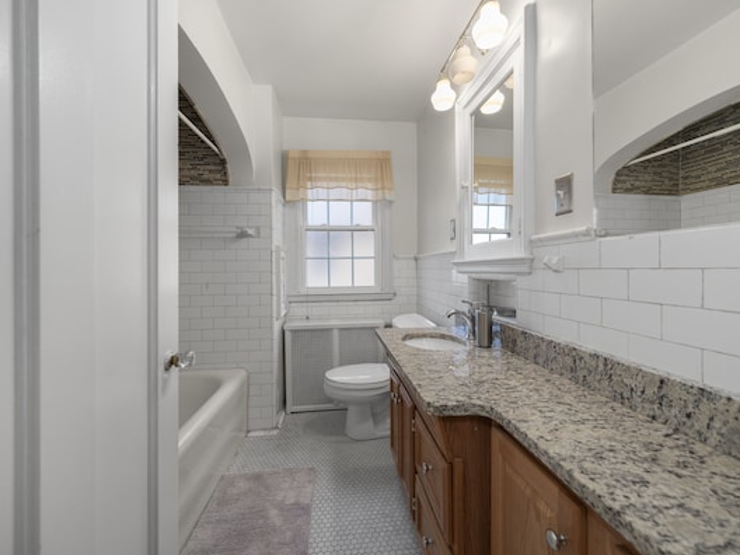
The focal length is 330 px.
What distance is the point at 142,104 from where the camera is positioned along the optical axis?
72 centimetres

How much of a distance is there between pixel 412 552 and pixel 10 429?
1.57m

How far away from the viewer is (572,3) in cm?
109

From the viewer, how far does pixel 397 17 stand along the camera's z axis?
1.83 m

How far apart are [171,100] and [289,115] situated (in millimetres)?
2430

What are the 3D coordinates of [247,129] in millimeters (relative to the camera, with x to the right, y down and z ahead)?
(-903, -1096, 2365)

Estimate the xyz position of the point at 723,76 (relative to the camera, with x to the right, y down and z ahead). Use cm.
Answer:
(73, -42, 67)

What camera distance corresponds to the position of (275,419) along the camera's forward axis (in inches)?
101

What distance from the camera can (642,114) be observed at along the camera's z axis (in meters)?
0.86

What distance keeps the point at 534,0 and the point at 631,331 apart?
130cm

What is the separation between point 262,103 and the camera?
2520 mm

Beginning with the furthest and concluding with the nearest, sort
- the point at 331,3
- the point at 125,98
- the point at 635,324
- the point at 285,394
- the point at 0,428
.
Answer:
the point at 285,394 > the point at 331,3 > the point at 635,324 > the point at 125,98 > the point at 0,428

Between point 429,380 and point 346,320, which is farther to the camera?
point 346,320

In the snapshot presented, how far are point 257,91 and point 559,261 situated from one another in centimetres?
249

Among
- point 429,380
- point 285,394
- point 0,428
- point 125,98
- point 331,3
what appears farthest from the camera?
point 285,394

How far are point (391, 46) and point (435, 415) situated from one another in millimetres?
2222

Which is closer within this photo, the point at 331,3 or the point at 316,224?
the point at 331,3

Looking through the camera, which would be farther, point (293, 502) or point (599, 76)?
point (293, 502)

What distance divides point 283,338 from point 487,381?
2138 millimetres

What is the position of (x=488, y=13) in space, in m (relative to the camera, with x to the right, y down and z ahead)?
(0.48, -1.07, 1.29)

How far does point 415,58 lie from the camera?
2.20 metres

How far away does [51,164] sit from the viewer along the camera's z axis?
1.44 ft

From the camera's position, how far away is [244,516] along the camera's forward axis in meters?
1.66
